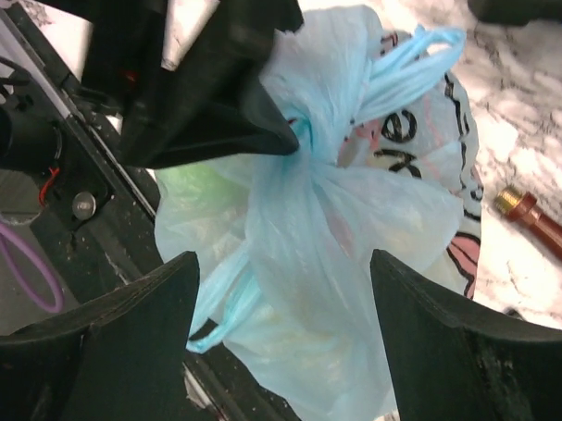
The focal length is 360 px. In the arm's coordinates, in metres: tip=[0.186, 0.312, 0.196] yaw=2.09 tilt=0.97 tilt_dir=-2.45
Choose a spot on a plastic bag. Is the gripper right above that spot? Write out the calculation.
Plastic bag: pixel (284, 231)
Going straight down, the gripper lands at: (297, 256)
Gap right in the picture ≈ -0.006 m
Gap up in the picture ≈ 0.012 m
Picture right, in the arm's axes = (cos(yaw), sin(yaw)) = (cos(2.09), sin(2.09)) = (-0.496, 0.868)
Picture up, in the arm's axes = (-sin(yaw), cos(yaw)) = (-0.868, -0.496)
Move = gap right × picture right + gap up × picture up = -0.006 × (-0.496, 0.868) + 0.012 × (-0.868, -0.496) = (-0.007, -0.011) m
Target = tip + move = (0.186, 0.312) + (-0.007, -0.011) = (0.179, 0.301) m
Distance to move = √((-0.007)² + (-0.011)²) = 0.013 m
Lined up (within 0.02 m)? 0.013 < 0.02, so yes
